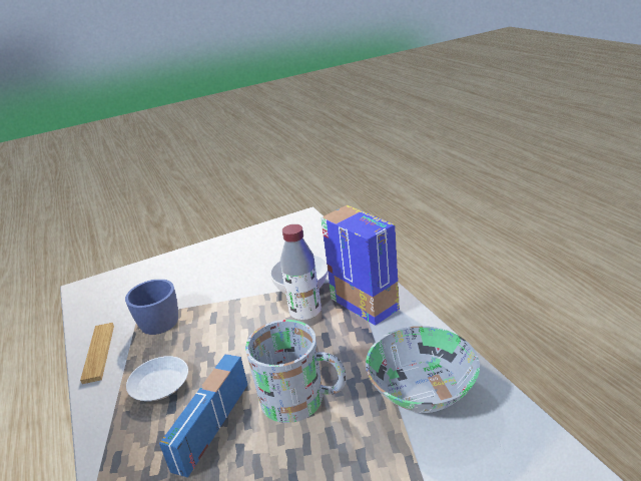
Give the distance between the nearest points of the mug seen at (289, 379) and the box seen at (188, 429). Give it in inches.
1.0
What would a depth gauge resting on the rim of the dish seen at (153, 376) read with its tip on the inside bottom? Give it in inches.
0.5
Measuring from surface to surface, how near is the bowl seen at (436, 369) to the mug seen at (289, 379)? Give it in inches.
1.1
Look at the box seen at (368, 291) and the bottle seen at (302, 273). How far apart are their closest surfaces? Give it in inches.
1.2
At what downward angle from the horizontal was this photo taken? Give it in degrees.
30
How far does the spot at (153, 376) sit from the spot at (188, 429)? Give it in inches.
7.0
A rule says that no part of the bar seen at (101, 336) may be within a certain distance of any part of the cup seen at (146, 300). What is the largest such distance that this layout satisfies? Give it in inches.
1.6
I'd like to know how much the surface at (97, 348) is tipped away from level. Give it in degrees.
0
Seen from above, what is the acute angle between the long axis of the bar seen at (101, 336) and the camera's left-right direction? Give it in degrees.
79
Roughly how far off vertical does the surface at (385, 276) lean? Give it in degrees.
0
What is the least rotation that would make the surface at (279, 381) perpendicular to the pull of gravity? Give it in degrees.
89
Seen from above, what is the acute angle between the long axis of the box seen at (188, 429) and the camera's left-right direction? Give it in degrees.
69
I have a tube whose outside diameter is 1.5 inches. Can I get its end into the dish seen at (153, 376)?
Yep
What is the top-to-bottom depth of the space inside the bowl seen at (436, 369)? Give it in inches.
1.5
